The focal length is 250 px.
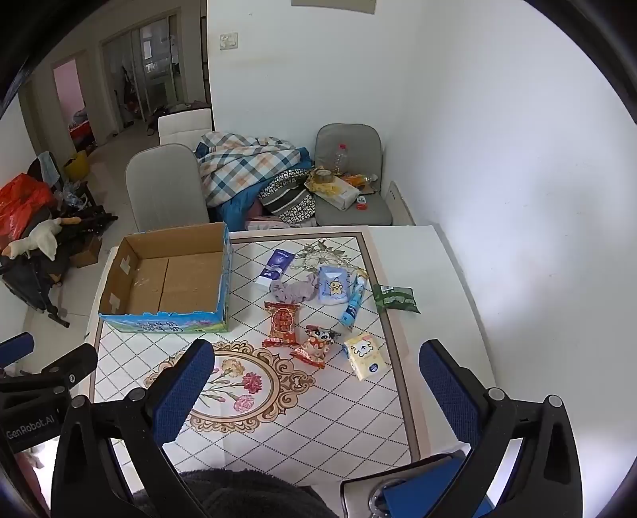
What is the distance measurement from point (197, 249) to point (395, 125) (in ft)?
3.661

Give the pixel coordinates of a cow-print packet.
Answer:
[317, 345]

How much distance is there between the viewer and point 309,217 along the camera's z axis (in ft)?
3.965

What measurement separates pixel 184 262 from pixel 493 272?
2.797 ft

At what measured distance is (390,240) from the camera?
72.7 centimetres

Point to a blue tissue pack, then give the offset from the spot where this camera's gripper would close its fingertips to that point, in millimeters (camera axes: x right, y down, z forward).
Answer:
(333,285), offset (39, 0, 456)

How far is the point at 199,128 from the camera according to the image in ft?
3.797

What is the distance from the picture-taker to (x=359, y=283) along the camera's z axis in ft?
1.978

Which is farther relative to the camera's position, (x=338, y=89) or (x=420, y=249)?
(x=338, y=89)

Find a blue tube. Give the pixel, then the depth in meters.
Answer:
(352,307), 0.560 meters

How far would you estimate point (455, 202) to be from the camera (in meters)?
0.707

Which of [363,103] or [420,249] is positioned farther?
[363,103]

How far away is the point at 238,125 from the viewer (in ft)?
3.534

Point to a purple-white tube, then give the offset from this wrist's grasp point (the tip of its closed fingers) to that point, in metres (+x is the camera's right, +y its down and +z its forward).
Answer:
(277, 265), offset (-0.101, -0.049, 0.500)

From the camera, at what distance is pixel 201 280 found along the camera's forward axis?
0.582 m

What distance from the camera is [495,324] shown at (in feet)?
1.743

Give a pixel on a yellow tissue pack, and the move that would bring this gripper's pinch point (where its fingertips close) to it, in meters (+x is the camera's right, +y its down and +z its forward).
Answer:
[365, 356], offset (0.100, 0.138, 0.343)

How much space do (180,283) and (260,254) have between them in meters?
0.232

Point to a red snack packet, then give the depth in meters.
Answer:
(282, 323), 0.522 meters

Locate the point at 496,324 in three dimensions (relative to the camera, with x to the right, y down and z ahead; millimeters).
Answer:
(494, 150, 529)

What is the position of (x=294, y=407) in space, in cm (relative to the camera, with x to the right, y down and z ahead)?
(-4.5, 27.6, 44.1)

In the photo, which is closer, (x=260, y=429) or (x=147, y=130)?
(x=260, y=429)

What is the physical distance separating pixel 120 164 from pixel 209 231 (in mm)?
2974
